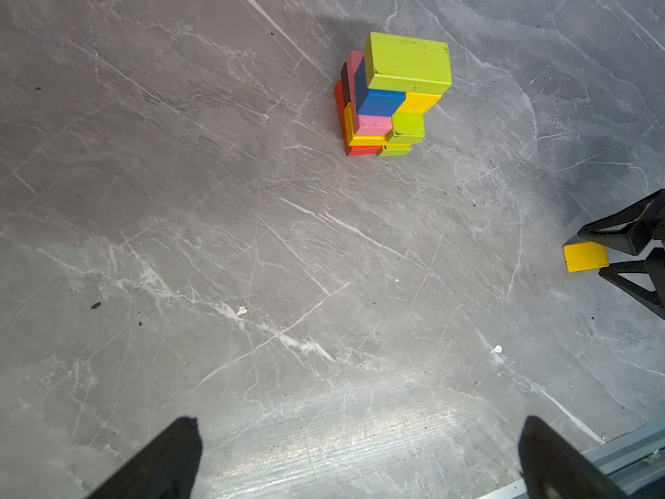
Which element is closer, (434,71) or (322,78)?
(434,71)

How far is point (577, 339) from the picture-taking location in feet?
1.15

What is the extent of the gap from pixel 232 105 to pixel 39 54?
0.13 meters

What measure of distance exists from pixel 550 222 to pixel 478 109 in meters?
0.14

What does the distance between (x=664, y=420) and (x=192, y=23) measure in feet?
2.10

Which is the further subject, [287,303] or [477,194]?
[477,194]

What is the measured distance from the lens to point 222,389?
0.865 feet

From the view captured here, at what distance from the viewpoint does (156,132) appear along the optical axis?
269 mm

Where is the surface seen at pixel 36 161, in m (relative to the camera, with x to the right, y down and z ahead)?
(-0.204, -0.058, 0.249)

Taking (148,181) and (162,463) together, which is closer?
(162,463)

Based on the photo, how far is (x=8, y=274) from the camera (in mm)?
240

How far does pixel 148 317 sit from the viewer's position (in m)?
0.26

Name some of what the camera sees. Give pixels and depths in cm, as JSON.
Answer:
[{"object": "tower", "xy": [390, 99], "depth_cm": 23.9}, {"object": "loose yellow block", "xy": [586, 256], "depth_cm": 34.5}]

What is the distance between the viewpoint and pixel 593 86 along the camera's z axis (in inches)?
15.43

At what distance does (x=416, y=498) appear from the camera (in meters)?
0.29

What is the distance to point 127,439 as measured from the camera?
24.7 centimetres

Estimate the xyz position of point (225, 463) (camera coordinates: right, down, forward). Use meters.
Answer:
(-0.079, 0.151, 0.260)
